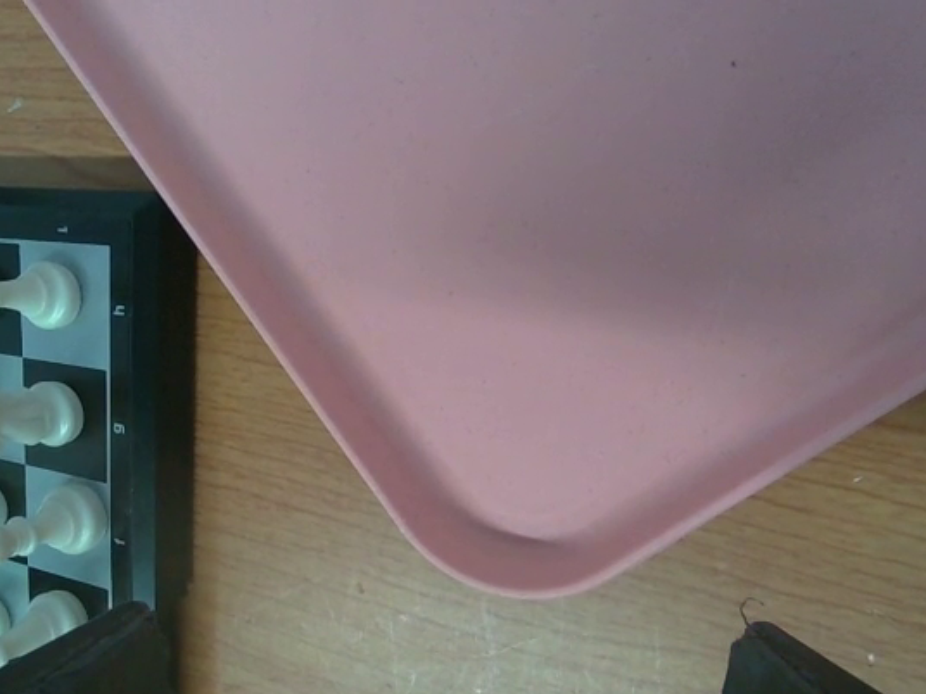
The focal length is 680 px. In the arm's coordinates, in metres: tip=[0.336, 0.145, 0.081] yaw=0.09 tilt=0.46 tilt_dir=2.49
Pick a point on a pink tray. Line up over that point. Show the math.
Pink tray: pixel (586, 259)
Going straight down, the gripper lands at: (553, 520)
Offset right in the image: about 0.006 m
Offset up in the image: about 0.060 m
Image right, in the arm's axes = (cos(yaw), sin(yaw)) = (cos(0.09), sin(0.09)) = (0.996, 0.090)
Image up, in the arm's axes = (-sin(yaw), cos(yaw)) = (-0.090, 0.996)
Move = offset right * image right + offset up * image up = 0.006 * (0.996, 0.090) + 0.060 * (-0.090, 0.996) = (0.001, 0.060) m
Target = tip + move = (0.336, 0.145) + (0.001, 0.060) = (0.337, 0.205) m
Distance to move = sqrt(0.001^2 + 0.060^2) = 0.060 m
Lined up to begin with (within 0.02 m)? 0.060 >= 0.02, so no
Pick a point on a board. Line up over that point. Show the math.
Board: pixel (121, 354)
Going straight down, the gripper lands at: (553, 520)
Offset right in the image: about -0.112 m
Offset up in the image: about 0.037 m
Image right, in the arm's axes = (cos(yaw), sin(yaw)) = (cos(0.09), sin(0.09)) = (0.996, 0.090)
Image up, in the arm's axes = (-sin(yaw), cos(yaw)) = (-0.090, 0.996)
Move = offset right * image right + offset up * image up = -0.112 * (0.996, 0.090) + 0.037 * (-0.090, 0.996) = (-0.115, 0.027) m
Target = tip + move = (0.336, 0.145) + (-0.115, 0.027) = (0.221, 0.172) m
Distance to move = sqrt((-0.115)^2 + 0.027^2) = 0.118 m
Lined up to begin with (within 0.02 m)? 0.118 >= 0.02, so no
